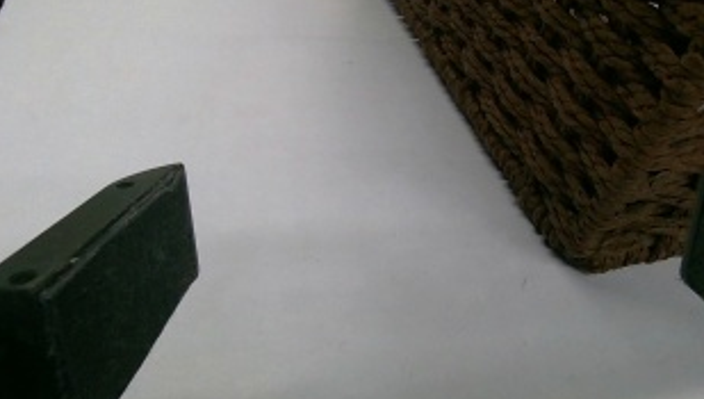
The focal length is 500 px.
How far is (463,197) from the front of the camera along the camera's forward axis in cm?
21.9

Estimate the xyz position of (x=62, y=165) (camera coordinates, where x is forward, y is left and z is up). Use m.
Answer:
(0.214, 0.120, 0.015)

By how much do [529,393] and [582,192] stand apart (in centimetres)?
7.2

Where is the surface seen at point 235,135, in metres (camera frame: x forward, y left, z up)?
(0.237, 0.054, 0.030)

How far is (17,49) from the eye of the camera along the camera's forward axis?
10.80 inches

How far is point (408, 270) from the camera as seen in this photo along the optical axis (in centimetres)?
18.9

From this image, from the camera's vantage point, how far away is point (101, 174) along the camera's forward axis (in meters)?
0.212

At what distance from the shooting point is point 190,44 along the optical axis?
29.1 centimetres

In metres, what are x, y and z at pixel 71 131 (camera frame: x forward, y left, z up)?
(0.230, 0.126, 0.031)

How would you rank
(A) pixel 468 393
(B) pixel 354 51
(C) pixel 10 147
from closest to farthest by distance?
(A) pixel 468 393 → (C) pixel 10 147 → (B) pixel 354 51

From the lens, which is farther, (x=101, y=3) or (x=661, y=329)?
(x=101, y=3)

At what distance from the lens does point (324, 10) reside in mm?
340

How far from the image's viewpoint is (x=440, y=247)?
0.197 m

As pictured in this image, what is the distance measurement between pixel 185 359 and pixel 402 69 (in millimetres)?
201

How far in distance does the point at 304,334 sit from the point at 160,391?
1.76 inches

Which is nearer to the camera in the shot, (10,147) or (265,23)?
(10,147)

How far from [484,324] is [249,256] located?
8.9 centimetres

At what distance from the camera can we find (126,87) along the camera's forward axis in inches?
10.08

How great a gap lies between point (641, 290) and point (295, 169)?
0.152 meters

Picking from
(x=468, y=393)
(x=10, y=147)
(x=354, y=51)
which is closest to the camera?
(x=468, y=393)

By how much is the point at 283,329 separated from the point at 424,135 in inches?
4.90

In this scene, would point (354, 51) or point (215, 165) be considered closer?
point (215, 165)

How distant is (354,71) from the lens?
285mm
